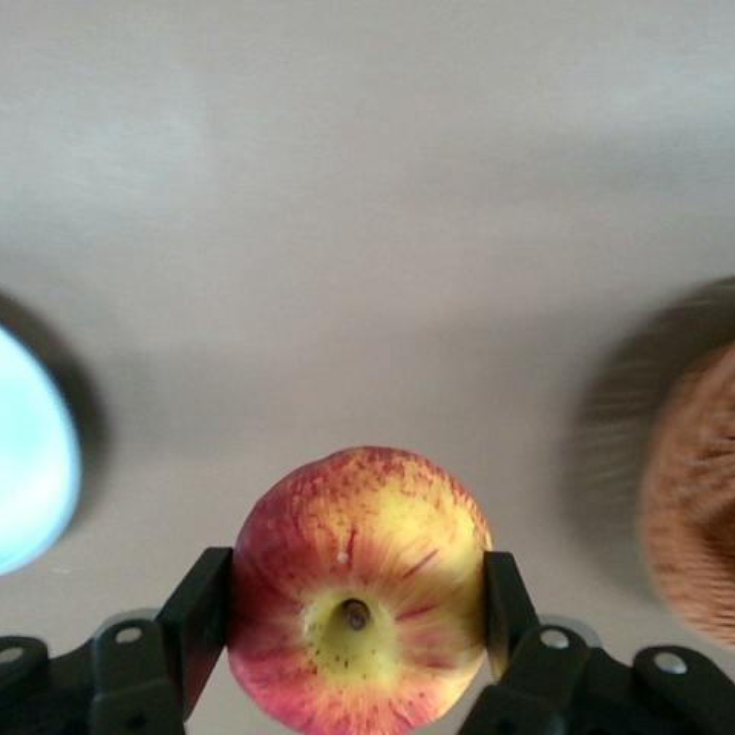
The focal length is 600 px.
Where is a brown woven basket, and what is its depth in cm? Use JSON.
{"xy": [721, 455], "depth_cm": 37.0}
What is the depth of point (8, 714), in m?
0.096
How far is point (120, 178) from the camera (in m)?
0.324
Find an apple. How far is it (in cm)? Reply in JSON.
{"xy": [357, 620], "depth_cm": 13.9}
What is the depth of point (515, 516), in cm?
40.1
